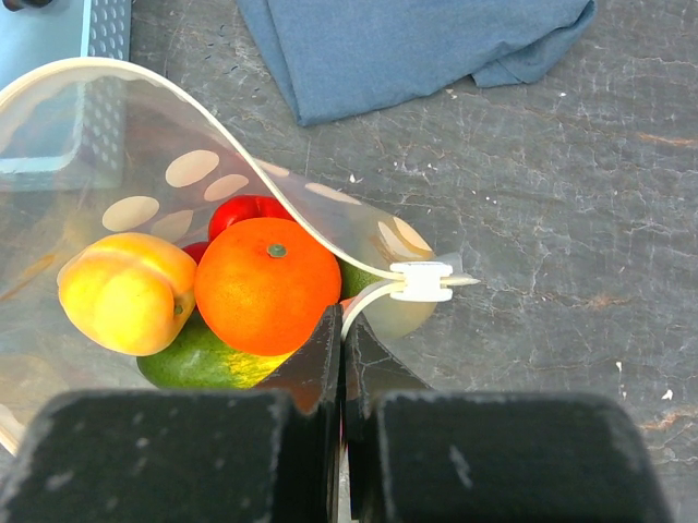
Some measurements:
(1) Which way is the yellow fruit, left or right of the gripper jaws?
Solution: left
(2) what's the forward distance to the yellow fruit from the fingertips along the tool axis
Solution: 3.4 cm
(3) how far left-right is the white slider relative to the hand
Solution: right 2.4 cm
